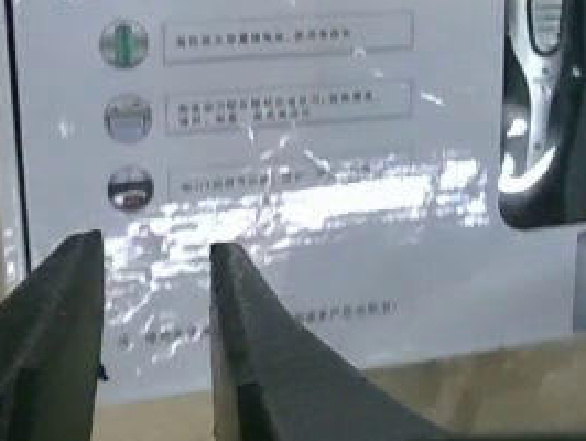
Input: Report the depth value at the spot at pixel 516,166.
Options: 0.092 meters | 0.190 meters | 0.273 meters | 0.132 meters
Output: 0.273 meters
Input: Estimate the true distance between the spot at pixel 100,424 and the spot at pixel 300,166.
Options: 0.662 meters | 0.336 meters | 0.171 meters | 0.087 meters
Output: 0.171 meters
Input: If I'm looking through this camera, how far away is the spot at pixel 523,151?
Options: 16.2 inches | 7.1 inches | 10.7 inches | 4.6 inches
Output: 10.7 inches
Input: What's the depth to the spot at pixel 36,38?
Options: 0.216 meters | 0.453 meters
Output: 0.216 meters
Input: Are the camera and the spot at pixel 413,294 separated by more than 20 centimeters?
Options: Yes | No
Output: Yes
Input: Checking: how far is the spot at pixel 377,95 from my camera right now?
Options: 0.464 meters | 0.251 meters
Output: 0.251 meters
